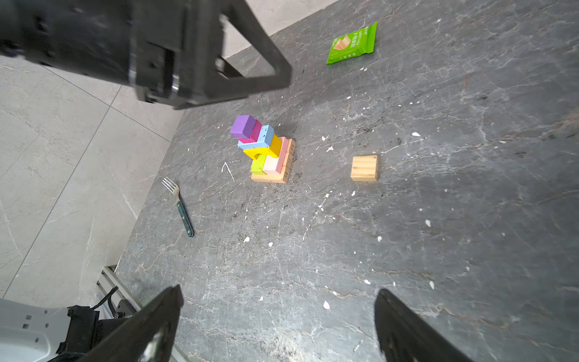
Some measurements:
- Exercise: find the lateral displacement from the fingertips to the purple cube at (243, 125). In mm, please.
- 47 mm left.
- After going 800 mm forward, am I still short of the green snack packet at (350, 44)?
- No.
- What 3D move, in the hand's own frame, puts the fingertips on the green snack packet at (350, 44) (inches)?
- 5.2 in right; 5.1 in up; 14.0 in forward.
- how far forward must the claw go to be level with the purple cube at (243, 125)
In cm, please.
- 23.6 cm.
